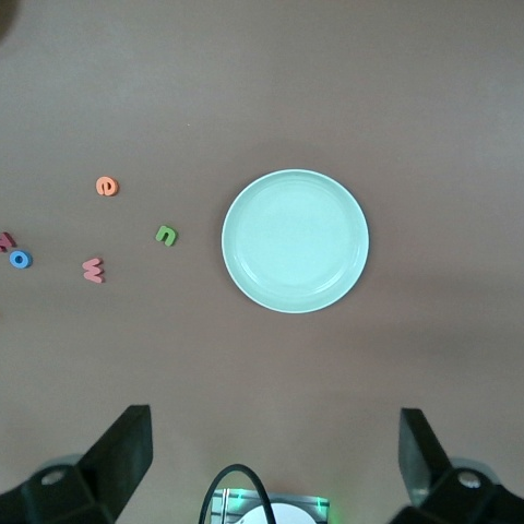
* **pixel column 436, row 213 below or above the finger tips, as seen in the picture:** above
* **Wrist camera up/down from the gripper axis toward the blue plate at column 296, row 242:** up
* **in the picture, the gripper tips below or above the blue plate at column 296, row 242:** below
